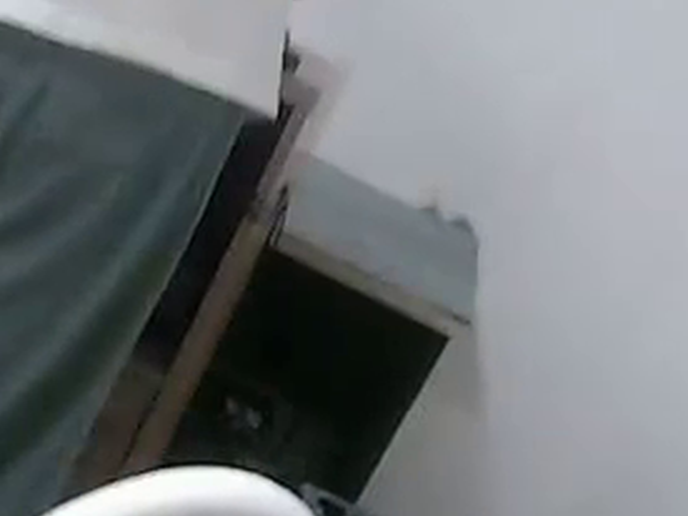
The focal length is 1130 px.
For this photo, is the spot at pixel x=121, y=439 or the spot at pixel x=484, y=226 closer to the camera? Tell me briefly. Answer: The spot at pixel x=121, y=439 sits closer.
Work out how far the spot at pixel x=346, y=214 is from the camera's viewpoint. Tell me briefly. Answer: It's about 1.46 meters away.
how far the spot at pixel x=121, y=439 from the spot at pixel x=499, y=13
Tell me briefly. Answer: I'd say 0.77 meters.
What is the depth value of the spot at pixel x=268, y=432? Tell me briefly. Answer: Close to 1.52 meters.
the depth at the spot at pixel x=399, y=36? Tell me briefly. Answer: Estimated at 1.59 meters.
